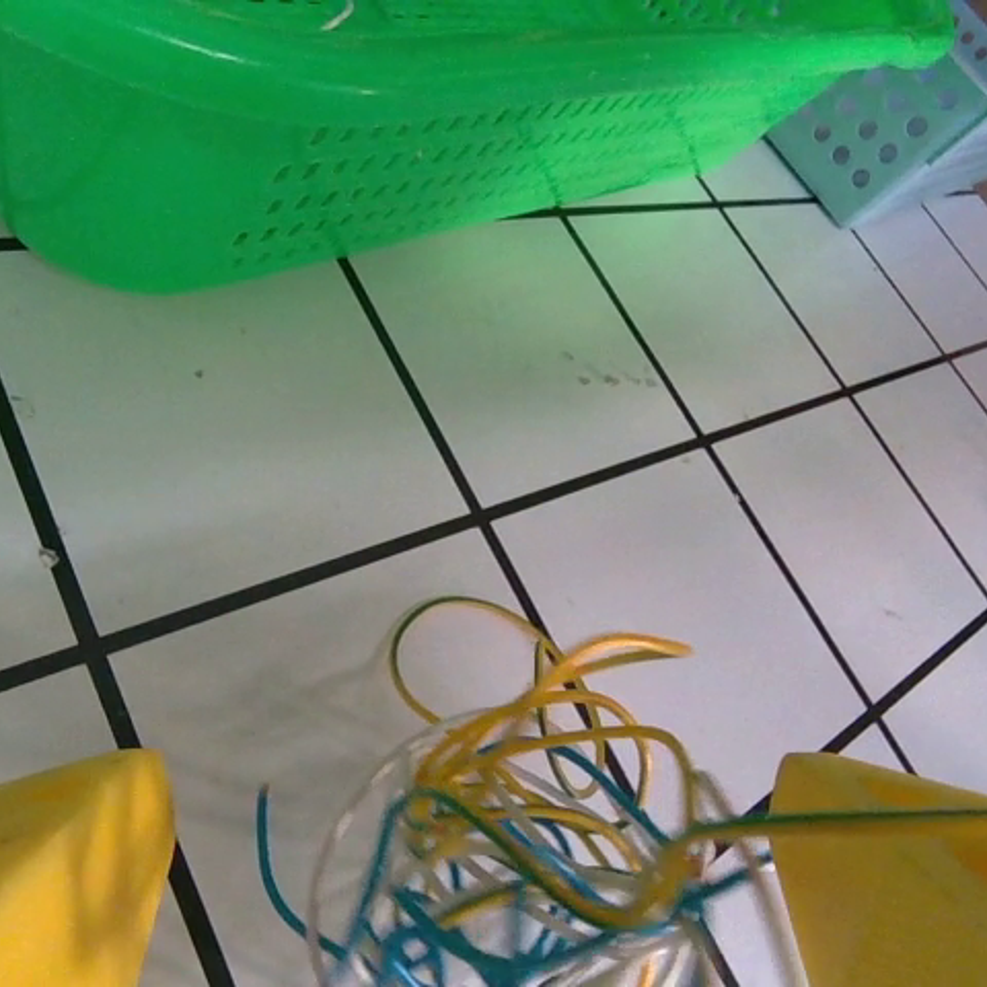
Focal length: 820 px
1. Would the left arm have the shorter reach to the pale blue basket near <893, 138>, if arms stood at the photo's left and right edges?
No
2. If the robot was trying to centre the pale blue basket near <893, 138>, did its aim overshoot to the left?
Yes
